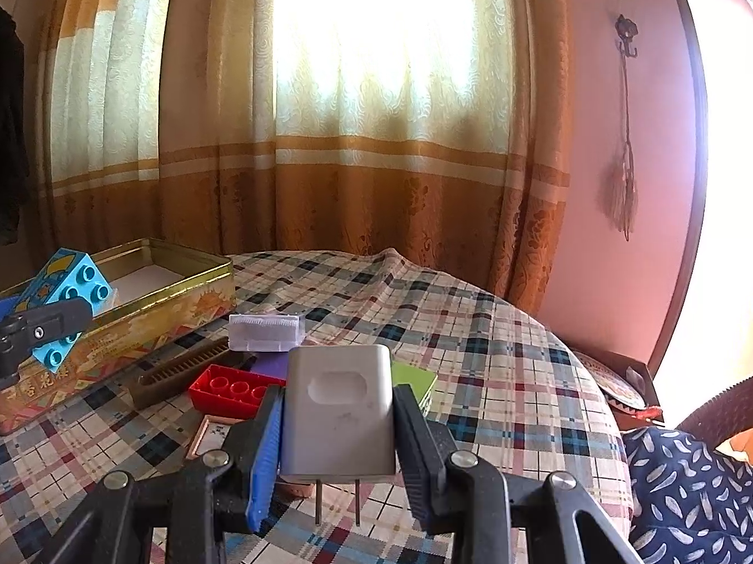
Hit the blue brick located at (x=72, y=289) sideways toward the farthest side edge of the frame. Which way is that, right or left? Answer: right
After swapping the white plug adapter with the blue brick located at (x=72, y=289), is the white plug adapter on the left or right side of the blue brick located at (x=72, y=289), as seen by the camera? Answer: left
